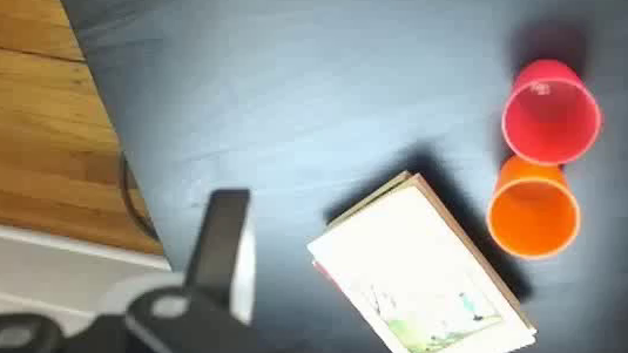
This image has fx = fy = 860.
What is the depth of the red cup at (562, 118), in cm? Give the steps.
Physical size ≈ 8.5 cm
Edges: (509, 96), (598, 133)
Apparent size = √((598 - 509)² + (133 - 96)²) = 96 px
Depth = focal length × physical size / apparent size = 860 × 8.5 / 96 = 76.1 cm
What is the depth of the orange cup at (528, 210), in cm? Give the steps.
Physical size ≈ 8.5 cm
Edges: (492, 199), (579, 226)
Apparent size = √((579 - 492)² + (226 - 199)²) = 91 px
Depth = focal length × physical size / apparent size = 860 × 8.5 / 91 = 80.3 cm
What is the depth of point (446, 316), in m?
0.830
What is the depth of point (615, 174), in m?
0.790
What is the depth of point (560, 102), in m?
0.767
